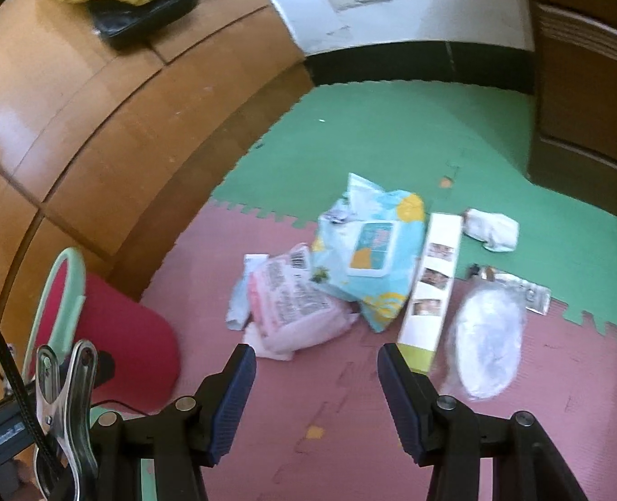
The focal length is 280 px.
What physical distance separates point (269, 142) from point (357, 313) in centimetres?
56.2

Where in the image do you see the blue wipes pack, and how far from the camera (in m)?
(374, 263), 0.341 m

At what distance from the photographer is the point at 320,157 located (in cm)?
57.8

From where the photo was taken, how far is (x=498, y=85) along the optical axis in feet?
1.60

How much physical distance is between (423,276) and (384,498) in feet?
0.85

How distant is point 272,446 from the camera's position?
293mm

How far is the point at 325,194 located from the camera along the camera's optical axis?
0.50 metres

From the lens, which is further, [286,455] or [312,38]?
[312,38]

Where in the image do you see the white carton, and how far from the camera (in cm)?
[431,285], 27.1 cm

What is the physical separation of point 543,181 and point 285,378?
0.49 m

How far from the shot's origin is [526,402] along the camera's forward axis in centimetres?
19.7

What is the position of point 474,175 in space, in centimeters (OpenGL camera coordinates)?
(26.8, 13.0, -38.7)

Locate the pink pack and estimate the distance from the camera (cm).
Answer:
(295,303), 31.5 cm

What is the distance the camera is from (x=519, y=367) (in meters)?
0.22

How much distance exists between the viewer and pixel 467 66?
1.650ft

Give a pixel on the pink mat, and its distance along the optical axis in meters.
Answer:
[341, 448], 0.261 meters

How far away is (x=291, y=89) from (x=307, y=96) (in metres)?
0.06

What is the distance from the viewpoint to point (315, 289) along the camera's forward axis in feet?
1.07

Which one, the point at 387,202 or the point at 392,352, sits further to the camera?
the point at 387,202

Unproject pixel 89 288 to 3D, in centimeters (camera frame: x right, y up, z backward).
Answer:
(-30.5, -4.4, -29.7)

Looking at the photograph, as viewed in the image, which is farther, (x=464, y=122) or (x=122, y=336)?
(x=464, y=122)
